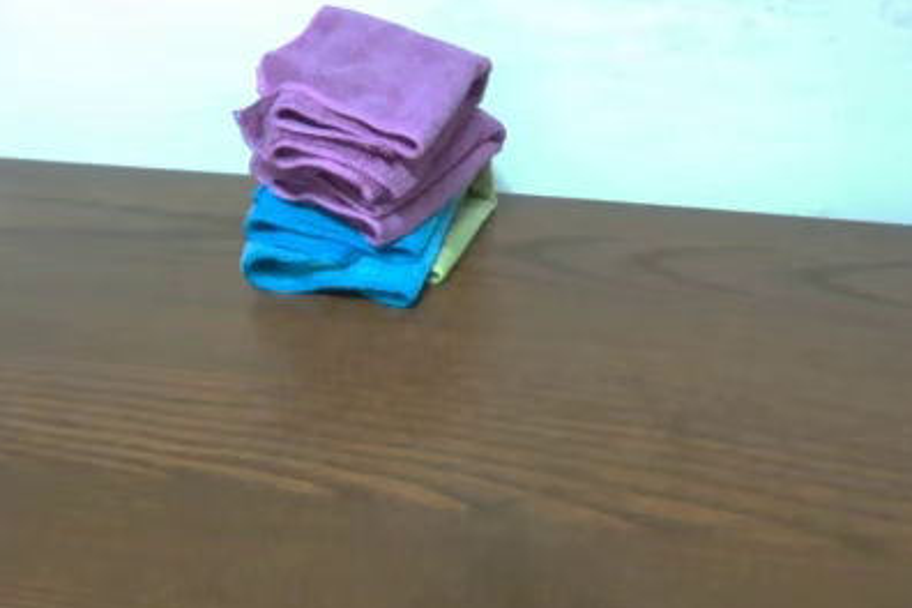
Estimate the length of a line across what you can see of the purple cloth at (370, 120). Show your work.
Real size ≈ 14.3 cm
Opposite edges: (260, 64), (473, 174)
Size in pixels = √((473 − 260)² + (174 − 64)²) = 240 px
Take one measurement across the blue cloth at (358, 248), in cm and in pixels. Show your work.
Real size ≈ 11.5 cm
Opposite edges: (248, 241), (436, 253)
Size in pixels = √((436 − 248)² + (253 − 241)²) = 188 px
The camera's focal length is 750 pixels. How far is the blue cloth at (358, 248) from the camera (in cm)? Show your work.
Distance = focal length × real size / size in pixels = 750 × 11.5 / 188 = 45.9 cm
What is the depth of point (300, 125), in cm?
40.8
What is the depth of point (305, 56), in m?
0.423
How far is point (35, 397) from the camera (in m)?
0.385
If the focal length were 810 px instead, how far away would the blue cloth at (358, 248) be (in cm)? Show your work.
Distance = focal length × real size / size in pixels = 810 × 11.5 / 188 = 49.5 cm
